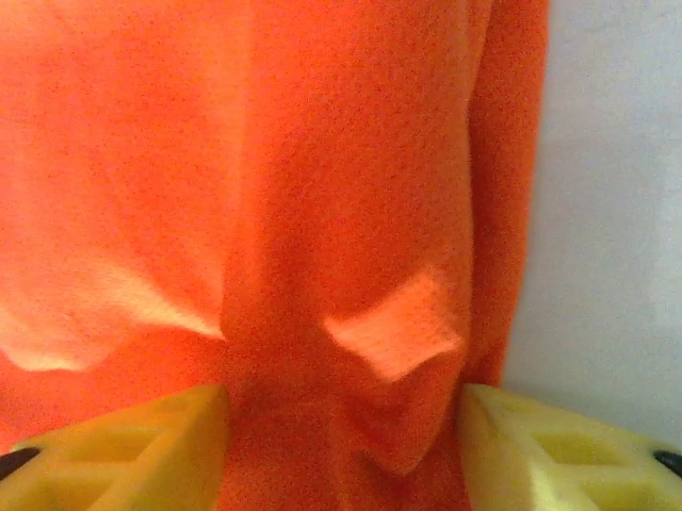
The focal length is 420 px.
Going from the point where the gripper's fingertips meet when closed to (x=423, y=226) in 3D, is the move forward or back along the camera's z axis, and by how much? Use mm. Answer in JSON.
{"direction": "back", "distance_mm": 19}

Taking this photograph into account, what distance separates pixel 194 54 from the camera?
0.277ft

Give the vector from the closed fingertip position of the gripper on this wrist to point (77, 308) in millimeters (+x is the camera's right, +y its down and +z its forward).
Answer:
(-66, -21, 8)

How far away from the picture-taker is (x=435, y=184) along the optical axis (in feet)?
0.24

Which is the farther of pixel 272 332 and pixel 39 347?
pixel 39 347

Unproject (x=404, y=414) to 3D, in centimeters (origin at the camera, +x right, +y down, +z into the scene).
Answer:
(1.3, 3.2, 8.5)

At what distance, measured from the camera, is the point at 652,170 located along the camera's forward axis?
0.07m

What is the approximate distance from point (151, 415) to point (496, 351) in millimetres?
67

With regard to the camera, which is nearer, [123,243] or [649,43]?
[649,43]

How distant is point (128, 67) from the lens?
0.09 m

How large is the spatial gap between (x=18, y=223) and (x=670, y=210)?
137mm

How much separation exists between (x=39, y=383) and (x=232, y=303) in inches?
2.70

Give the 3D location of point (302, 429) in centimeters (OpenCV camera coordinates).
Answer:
(-0.8, 3.9, 9.3)

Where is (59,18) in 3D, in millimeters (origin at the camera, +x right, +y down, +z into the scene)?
(-59, -50, 88)

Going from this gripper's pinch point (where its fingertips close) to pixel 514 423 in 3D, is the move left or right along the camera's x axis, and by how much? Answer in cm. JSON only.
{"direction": "right", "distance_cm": 2.9}

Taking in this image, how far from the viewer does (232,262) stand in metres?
0.09

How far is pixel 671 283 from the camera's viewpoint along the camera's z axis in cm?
7.3

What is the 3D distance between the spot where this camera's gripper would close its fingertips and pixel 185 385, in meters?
0.04

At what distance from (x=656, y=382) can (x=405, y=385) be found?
0.05 m

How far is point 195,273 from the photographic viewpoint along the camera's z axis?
0.09 metres

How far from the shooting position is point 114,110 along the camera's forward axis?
0.09 meters

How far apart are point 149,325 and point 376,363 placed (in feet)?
0.18

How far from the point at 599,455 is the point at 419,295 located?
39 mm

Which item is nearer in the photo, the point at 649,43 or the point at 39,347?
the point at 649,43

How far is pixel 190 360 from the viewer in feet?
0.32
